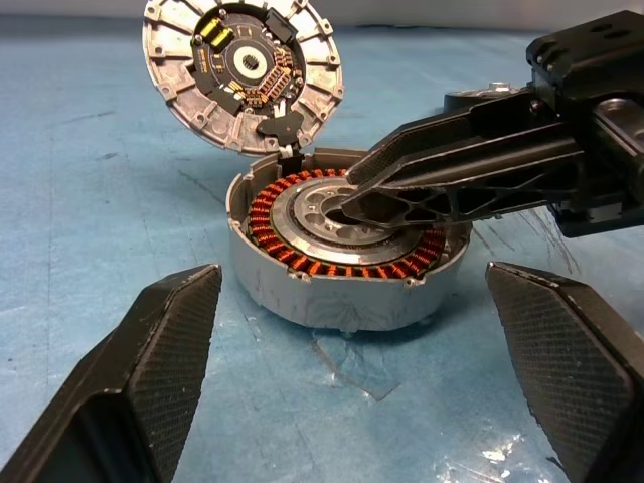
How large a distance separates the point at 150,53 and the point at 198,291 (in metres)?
0.123

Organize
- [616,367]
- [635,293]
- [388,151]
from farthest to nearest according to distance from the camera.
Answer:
[635,293], [388,151], [616,367]

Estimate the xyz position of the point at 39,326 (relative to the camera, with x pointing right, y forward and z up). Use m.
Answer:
(-0.098, 0.138, -0.029)

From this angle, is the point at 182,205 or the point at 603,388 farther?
the point at 182,205

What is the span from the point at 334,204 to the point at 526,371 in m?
0.097

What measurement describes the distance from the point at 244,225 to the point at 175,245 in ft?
0.120

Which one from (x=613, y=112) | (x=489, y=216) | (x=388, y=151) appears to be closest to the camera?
(x=613, y=112)

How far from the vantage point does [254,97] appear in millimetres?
186

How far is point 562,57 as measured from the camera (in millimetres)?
111

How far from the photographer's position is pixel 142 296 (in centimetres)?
7.6

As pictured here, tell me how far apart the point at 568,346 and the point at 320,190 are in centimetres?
11.6

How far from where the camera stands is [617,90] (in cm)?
10.3

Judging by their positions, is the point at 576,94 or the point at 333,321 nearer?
the point at 576,94

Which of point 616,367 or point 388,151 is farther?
point 388,151

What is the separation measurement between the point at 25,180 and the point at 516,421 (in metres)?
0.251

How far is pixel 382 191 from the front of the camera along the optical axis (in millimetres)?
133

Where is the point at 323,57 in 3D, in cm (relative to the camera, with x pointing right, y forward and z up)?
(0.2, 20.0, 9.5)

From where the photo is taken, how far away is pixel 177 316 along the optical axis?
0.246ft

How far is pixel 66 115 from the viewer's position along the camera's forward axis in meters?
0.275

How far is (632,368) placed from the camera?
59 millimetres

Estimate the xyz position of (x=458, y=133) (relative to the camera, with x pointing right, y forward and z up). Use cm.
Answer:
(5.2, 14.8, 4.2)

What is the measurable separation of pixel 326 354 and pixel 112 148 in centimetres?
19.2

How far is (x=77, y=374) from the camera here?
0.200 ft
